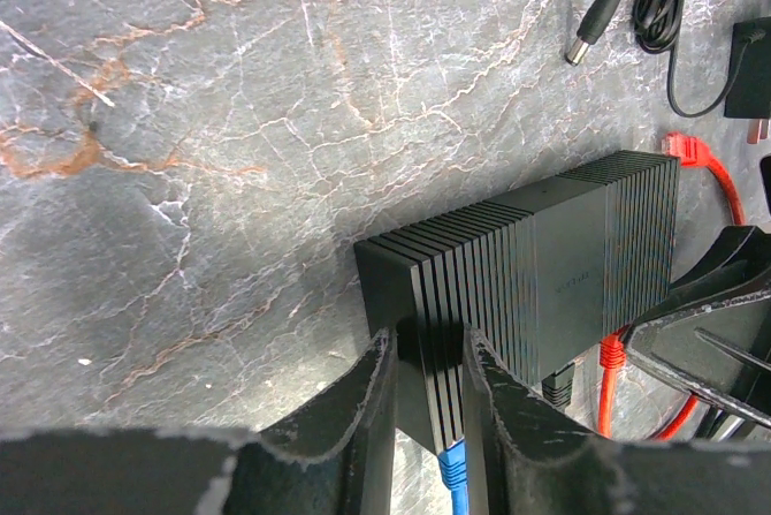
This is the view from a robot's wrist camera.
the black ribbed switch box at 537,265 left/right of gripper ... Right.
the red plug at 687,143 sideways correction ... Right: 5.1 inches.
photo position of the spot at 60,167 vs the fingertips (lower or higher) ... Higher.
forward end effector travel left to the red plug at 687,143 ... 5.1 inches.
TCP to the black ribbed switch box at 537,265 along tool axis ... 1.0 inches.
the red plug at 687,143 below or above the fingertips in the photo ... Above.
